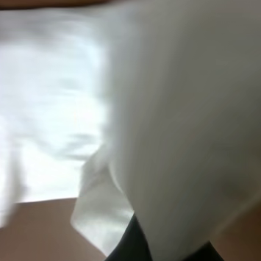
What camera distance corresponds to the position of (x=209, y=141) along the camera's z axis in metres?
0.195

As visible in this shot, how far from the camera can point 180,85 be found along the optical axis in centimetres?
19.2

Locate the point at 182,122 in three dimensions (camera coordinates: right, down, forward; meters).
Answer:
(0.044, -0.006, 0.197)

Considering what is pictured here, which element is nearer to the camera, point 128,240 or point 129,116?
point 128,240

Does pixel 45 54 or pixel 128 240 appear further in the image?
pixel 45 54

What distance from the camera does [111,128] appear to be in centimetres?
21.7

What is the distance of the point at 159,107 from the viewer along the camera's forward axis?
0.652ft

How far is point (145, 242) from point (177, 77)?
152 millimetres

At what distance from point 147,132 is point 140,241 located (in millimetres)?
147

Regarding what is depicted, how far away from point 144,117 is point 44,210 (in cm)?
16.6

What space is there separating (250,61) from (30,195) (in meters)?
0.259

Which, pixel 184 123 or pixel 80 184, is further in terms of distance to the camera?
pixel 80 184

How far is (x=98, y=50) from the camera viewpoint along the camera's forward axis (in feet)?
0.665

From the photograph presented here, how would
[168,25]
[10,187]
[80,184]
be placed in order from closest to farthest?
[168,25]
[80,184]
[10,187]

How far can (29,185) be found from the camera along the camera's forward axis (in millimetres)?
273

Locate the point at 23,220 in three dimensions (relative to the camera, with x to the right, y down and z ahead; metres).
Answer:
(-0.121, 0.104, 0.294)

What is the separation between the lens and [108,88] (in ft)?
0.683

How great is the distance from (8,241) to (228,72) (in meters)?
0.316

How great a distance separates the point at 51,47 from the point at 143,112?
96 mm

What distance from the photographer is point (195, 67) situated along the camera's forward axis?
0.187 metres

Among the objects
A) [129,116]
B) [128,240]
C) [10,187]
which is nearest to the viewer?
[128,240]

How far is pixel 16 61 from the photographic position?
22.7 cm

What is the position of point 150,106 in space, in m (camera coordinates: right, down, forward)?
(0.017, -0.020, 0.200)
